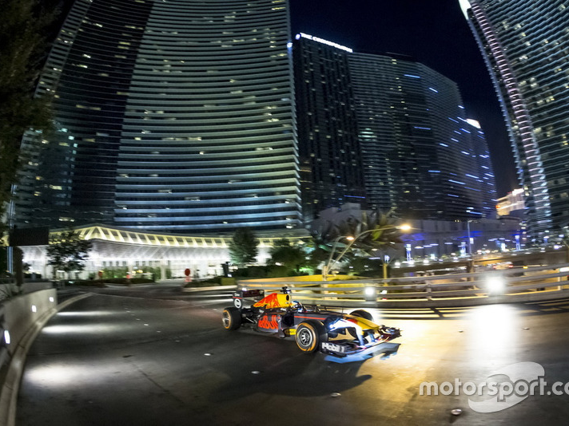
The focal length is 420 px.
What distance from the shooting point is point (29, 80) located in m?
10.7

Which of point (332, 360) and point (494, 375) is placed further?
point (332, 360)

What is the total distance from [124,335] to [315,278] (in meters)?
19.0

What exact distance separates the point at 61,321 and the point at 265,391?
1261 cm

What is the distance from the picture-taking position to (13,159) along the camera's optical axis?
10.6 m

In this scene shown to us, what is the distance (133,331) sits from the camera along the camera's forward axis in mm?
13111

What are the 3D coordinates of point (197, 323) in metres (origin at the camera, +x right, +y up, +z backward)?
(-3.01, -3.85, -14.74)

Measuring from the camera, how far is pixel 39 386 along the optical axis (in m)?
6.97

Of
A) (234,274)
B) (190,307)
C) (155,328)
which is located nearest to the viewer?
(155,328)

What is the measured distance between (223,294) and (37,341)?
68.7ft

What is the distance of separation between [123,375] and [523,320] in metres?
9.01

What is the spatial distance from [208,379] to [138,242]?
235 feet

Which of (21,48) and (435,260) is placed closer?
(21,48)

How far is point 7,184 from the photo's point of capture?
1102 centimetres

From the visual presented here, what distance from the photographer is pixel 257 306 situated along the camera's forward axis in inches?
486

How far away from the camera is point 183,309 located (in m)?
20.0

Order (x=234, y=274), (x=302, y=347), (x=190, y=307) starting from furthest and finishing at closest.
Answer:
(x=234, y=274)
(x=190, y=307)
(x=302, y=347)

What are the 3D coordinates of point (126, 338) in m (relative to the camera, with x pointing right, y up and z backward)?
(-4.37, -3.49, -11.78)

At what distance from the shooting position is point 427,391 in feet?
19.3

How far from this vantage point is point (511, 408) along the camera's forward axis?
4.94m

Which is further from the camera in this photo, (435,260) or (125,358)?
(435,260)

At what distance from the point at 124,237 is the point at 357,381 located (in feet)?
244

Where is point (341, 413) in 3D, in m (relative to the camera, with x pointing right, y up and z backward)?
(0.72, -2.53, -5.31)
